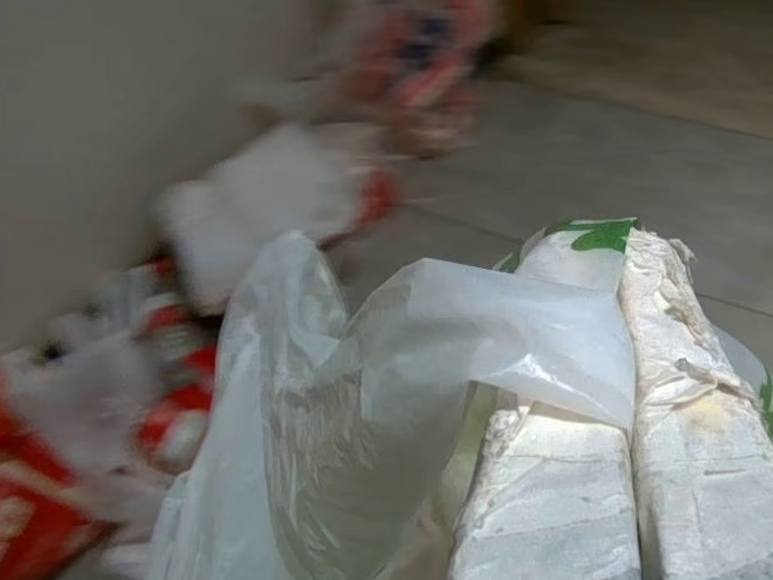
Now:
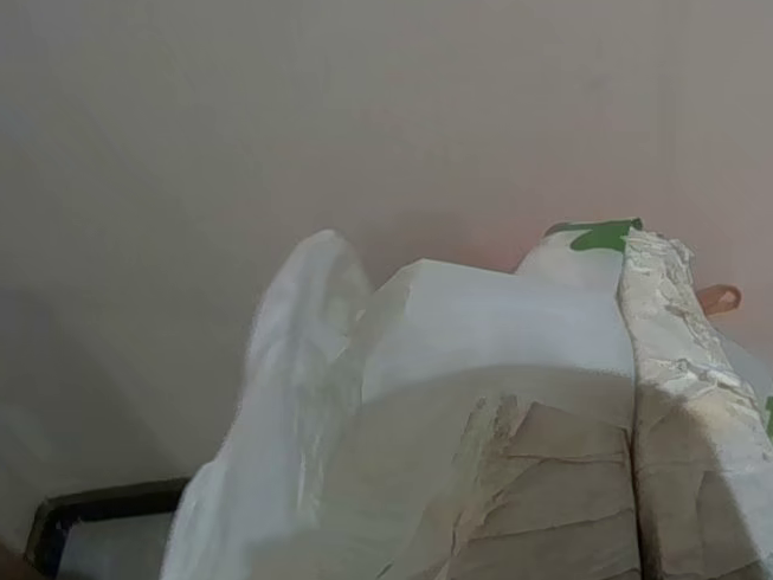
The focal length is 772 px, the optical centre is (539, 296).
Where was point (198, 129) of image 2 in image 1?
out of view
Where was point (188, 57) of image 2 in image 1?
out of view
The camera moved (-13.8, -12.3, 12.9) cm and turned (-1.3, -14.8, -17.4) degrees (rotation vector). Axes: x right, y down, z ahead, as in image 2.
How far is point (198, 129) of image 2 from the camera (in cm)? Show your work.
In image 1: out of view, so can't triangulate
Estimated depth ~ 51.3 cm
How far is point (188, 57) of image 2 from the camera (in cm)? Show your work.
In image 1: out of view, so can't triangulate
Estimated depth ~ 47.6 cm
